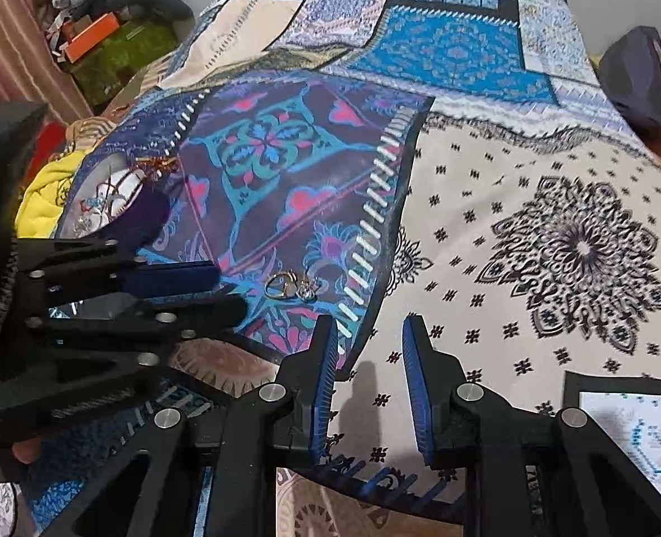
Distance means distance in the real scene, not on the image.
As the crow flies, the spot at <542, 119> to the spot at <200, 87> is 0.344 m.
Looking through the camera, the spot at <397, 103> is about 0.252 m away.
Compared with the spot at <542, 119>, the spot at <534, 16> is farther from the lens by 0.138 m.
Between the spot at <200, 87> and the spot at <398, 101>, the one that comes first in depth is the spot at <398, 101>.
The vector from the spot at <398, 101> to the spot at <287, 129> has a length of 0.094 m.
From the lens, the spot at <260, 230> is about 0.220 m away.
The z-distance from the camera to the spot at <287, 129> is 0.243 m.
